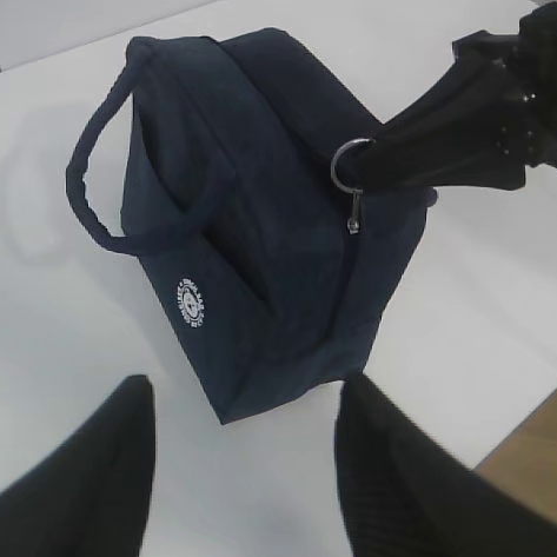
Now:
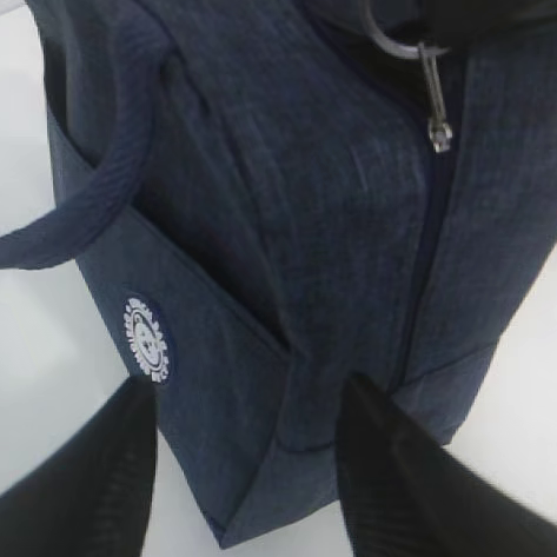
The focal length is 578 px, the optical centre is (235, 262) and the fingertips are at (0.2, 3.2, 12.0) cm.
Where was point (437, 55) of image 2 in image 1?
[360, 193]
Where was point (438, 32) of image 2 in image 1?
[363, 184]
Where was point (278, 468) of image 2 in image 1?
[261, 372]
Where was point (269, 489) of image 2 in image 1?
[254, 385]
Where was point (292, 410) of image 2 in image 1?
[271, 343]
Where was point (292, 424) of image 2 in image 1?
[271, 350]
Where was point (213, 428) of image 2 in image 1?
[225, 353]
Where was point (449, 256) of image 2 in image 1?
[356, 278]
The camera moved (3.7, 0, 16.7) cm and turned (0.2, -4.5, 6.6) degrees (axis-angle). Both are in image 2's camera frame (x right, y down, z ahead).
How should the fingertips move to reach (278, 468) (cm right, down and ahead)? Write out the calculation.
Same point in image 1: (261, 372)
Lens distortion: small
Corrected for the turn = (261, 372) rotated by (-0.2, 4.5, -6.6) degrees = (319, 369)
Parallax in y = 369 - 468 = -99 px
Pixels from centre = 369 - 262 = 107 px
Depth = (focal length * move down - pixels from centre * move ahead) / parallax = (578 * 0 - 107 * 16.7) / (-99) = (0 - 1786.9) / (-99) = -1786.9 / (-99) = 18.0 cm
Right of the camera = (x - centre x) * depth / focal length = (278 - 235) * 18.0 / 578 = 1.3 cm
Down from the camera = (y - centre y) * depth / focal length = (468 - 262) * 18.0 / 578 = 6.4 cm
From the fingertips = (right, down, depth) - fingertips = (1.3, 6.4, 18.0) - (0.2, 3.2, 12.0) = (1.1, 3.2, 6.0) cm
Would the fingertips close on that exact spot? no
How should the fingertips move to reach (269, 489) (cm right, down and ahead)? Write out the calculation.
Same point in image 1: (254, 385)
Lens distortion: small
Corrected for the turn = (254, 385) rotated by (-0.2, 4.5, -6.6) degrees = (314, 382)
Parallax in y = 382 - 489 = -107 px
Pixels from centre = 382 - 262 = 120 px
Depth = (focal length * move down - pixels from centre * move ahead) / parallax = (578 * 0 - 120 * 16.7) / (-107) = (0 - 2004) / (-107) = -2004 / (-107) = 18.7 cm
Right of the camera = (x - centre x) * depth / focal length = (269 - 235) * 18.7 / 578 = 1.1 cm
Down from the camera = (y - centre y) * depth / focal length = (489 - 262) * 18.7 / 578 = 7.3 cm
From the fingertips = (right, down, depth) - fingertips = (1.1, 7.3, 18.7) - (0.2, 3.2, 12.0) = (0.9, 4.1, 6.7) cm
Would the fingertips close on that exact spot? no
